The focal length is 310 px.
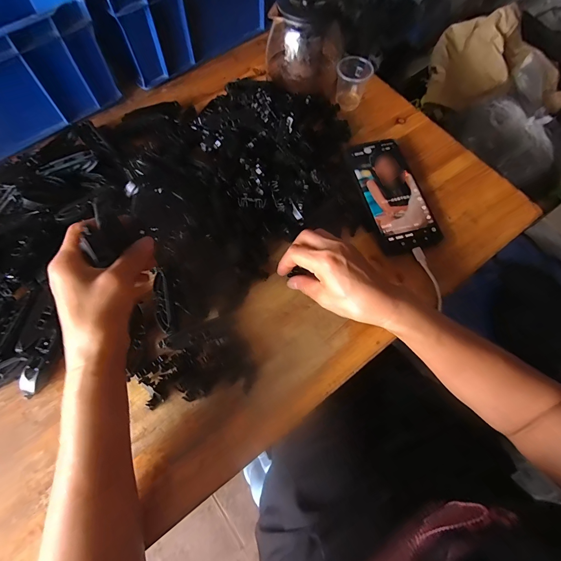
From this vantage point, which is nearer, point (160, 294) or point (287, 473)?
point (160, 294)

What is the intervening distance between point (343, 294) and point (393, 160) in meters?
0.233

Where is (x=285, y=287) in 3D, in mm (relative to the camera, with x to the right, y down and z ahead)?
(6, 8, 357)

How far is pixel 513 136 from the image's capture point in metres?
0.679

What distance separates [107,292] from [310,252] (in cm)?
17.6

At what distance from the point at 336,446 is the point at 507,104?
2.601ft

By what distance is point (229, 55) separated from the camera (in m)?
0.529

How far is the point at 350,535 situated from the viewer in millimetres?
331

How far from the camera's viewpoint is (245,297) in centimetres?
35.3

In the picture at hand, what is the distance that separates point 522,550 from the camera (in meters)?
0.182

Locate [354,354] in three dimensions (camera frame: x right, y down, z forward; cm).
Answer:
(7.8, 7.9, 33.1)

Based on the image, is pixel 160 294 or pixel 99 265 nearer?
pixel 99 265

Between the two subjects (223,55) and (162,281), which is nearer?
(162,281)

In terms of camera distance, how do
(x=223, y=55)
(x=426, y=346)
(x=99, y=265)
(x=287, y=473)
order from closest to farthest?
(x=99, y=265) → (x=426, y=346) → (x=287, y=473) → (x=223, y=55)

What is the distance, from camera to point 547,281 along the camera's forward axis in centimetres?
56.9

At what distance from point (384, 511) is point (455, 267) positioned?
282 mm

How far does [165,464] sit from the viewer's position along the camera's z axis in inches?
11.49

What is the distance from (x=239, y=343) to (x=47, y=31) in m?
0.421

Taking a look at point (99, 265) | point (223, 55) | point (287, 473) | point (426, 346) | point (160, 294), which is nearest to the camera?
point (99, 265)

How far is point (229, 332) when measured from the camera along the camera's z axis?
1.102 ft

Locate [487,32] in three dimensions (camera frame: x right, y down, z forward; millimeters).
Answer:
(545, -653, 824)

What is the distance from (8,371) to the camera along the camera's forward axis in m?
0.310

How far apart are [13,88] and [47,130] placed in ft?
0.199
